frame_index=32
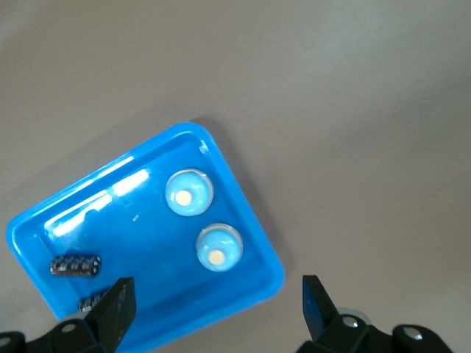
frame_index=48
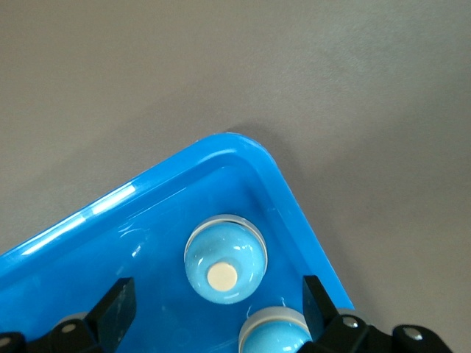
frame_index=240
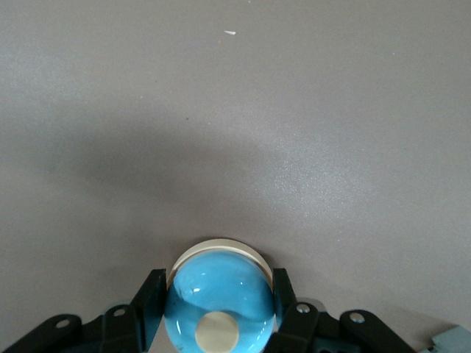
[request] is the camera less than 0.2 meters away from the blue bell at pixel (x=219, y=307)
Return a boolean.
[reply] True
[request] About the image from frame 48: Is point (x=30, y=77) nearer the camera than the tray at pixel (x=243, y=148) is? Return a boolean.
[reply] False
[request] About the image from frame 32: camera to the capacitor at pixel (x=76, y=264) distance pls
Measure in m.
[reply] 0.404 meters.
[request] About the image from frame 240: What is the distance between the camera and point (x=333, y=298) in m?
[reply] 0.172 meters.
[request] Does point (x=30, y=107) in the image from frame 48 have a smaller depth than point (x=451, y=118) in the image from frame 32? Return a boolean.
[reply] True
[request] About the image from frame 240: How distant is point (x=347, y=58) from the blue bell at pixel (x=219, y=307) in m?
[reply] 0.153 meters.
